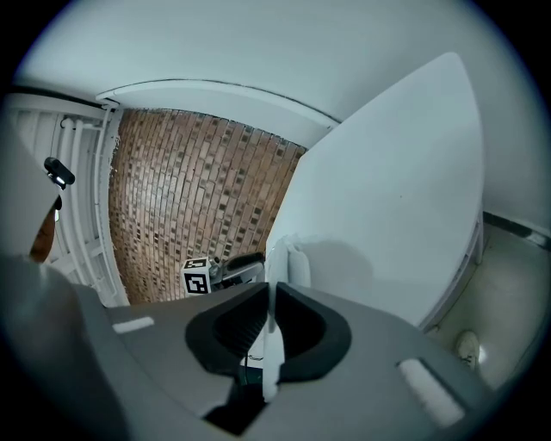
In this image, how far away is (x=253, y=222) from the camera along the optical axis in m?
0.913

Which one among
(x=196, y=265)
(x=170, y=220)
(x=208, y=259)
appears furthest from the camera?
(x=170, y=220)

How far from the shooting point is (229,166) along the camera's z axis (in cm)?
80.1

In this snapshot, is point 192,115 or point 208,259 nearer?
point 208,259

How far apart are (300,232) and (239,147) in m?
0.722

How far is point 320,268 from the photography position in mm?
199

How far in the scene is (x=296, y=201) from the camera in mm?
501

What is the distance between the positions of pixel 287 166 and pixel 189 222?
0.833m

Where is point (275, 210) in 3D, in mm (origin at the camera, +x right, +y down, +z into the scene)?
(10, -54, 893)

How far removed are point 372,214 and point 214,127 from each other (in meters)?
0.987

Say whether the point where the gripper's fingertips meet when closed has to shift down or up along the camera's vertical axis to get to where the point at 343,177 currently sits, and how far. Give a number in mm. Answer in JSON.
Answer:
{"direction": "up", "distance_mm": 130}

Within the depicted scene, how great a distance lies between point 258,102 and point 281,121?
0.145 meters

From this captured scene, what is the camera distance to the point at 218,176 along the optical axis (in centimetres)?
81.4

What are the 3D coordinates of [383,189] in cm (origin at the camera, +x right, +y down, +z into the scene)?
(13.0, -3.4, 12.6)

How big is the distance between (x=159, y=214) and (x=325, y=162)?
4.005 ft

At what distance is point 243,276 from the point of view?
28.8 centimetres

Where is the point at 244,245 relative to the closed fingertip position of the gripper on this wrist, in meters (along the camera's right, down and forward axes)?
(-0.217, 0.157, 0.856)

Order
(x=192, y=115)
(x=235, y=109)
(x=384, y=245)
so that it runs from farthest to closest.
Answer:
(x=192, y=115) → (x=235, y=109) → (x=384, y=245)

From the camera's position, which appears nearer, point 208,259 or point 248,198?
point 208,259

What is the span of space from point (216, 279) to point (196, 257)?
0.914m

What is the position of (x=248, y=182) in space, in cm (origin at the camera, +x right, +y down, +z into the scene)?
(-17.3, -24.0, 83.5)

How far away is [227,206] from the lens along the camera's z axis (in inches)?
34.44

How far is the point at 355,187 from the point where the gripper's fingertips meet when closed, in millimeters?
185

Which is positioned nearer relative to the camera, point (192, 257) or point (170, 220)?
point (170, 220)

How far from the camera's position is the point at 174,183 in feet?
2.657

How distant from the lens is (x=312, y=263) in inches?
9.02

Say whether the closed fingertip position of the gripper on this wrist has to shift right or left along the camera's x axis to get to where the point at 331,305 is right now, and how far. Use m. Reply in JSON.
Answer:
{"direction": "right", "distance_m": 0.041}
